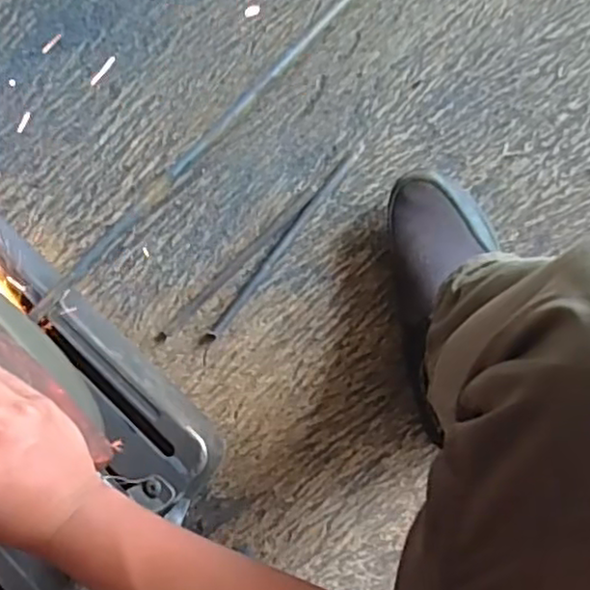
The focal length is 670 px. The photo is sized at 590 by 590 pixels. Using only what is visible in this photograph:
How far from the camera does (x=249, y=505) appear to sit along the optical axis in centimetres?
69.5

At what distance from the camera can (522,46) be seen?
737 millimetres

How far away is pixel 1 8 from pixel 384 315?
58.7cm

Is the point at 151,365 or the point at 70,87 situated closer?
the point at 151,365

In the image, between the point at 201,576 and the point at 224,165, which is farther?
the point at 224,165

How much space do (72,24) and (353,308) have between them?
0.47 metres

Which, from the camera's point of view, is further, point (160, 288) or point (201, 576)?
point (160, 288)

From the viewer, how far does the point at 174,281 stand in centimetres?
73.9

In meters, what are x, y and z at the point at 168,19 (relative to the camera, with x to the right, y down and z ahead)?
(-0.147, -0.314, 0.788)

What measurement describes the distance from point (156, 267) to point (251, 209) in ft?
0.40

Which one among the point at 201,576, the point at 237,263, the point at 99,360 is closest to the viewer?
the point at 201,576

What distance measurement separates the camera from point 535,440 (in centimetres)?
23.2

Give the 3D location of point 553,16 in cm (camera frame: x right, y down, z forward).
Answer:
(26.6, -28.6, 73.8)

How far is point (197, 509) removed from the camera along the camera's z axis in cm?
69.8

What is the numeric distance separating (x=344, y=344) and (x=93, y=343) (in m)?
0.26

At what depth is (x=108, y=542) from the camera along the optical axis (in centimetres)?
34.6

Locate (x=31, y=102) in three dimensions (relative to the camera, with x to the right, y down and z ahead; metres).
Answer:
(-0.310, -0.225, 0.789)

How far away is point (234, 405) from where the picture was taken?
711 mm

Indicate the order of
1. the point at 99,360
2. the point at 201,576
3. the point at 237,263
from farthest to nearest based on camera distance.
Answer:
the point at 237,263
the point at 99,360
the point at 201,576

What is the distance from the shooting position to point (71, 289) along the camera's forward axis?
68.4cm

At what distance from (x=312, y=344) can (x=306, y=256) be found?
0.311ft

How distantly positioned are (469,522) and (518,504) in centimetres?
3.2

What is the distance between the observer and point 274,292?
725mm
